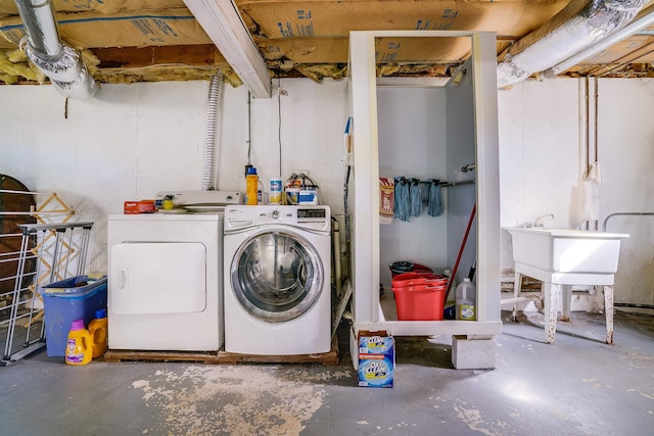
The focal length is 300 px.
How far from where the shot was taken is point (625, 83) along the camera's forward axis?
2.88 metres

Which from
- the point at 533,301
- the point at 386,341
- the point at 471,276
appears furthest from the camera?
the point at 533,301

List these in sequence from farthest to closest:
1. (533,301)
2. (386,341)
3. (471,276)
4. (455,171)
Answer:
1. (533,301)
2. (455,171)
3. (471,276)
4. (386,341)

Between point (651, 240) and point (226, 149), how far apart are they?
414 cm

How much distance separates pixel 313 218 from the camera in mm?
1931

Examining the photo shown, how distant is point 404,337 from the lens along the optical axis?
7.80ft

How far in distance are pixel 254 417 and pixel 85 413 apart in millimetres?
848

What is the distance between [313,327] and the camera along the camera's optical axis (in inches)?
75.7

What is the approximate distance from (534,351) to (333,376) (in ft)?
4.76

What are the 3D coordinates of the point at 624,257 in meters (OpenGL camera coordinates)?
(2.85, -0.38, -2.88)

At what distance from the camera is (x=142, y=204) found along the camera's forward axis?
2.07 m

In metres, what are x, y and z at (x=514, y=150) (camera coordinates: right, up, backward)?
(1.78, 0.64, -2.86)

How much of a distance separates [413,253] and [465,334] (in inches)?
37.5

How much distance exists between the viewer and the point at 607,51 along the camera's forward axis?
2.43m

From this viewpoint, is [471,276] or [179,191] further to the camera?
[179,191]

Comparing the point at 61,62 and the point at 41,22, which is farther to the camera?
the point at 61,62

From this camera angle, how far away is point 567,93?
2.87 m

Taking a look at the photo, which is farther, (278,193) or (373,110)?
(278,193)

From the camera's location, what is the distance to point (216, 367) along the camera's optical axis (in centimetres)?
193

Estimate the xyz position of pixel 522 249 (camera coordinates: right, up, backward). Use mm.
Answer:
(1618, -262, -2486)

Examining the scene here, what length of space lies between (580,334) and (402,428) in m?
1.94

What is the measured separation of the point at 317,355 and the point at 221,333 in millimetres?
663

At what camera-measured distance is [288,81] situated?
282 cm
